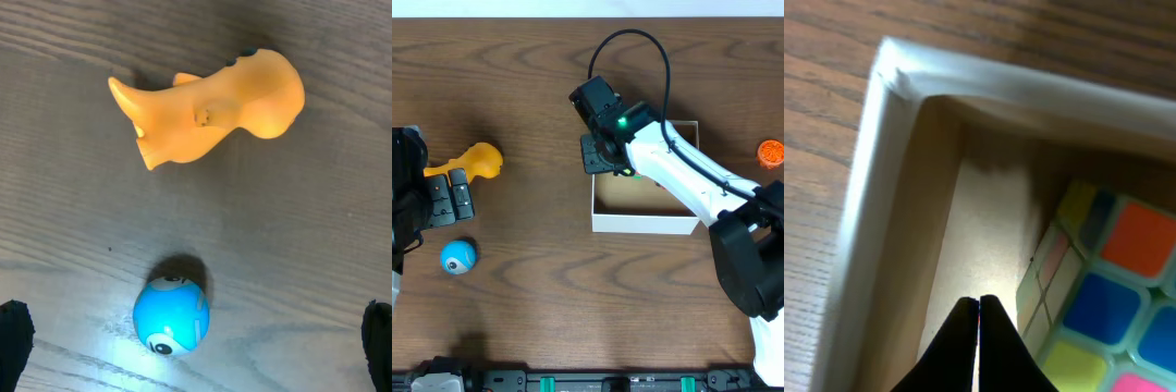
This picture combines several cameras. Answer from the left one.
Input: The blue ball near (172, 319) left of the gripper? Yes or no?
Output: Yes.
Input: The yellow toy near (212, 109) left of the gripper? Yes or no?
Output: No.
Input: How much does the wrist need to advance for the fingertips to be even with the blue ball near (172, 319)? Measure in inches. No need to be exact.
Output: 5 in.
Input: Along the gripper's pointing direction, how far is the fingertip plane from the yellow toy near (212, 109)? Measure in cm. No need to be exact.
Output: 17 cm.
